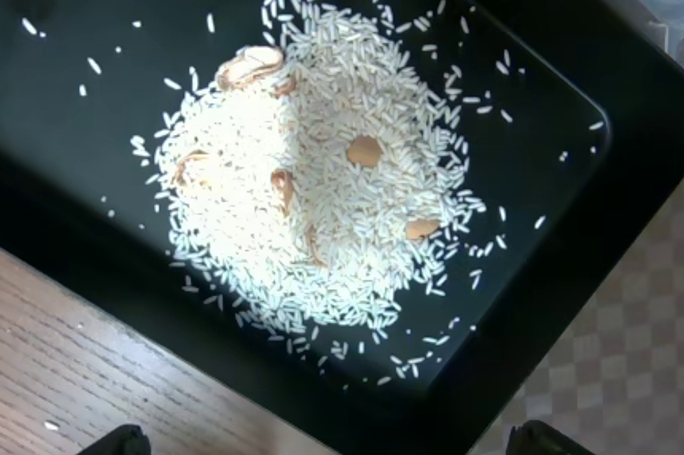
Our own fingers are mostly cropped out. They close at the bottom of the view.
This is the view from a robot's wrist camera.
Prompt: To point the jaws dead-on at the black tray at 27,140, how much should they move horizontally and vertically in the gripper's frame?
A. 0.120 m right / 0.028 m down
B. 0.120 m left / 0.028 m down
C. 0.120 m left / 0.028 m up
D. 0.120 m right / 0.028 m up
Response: C. 0.120 m left / 0.028 m up

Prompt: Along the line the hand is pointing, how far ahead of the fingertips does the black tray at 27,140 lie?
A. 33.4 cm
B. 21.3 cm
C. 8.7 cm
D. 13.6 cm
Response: D. 13.6 cm

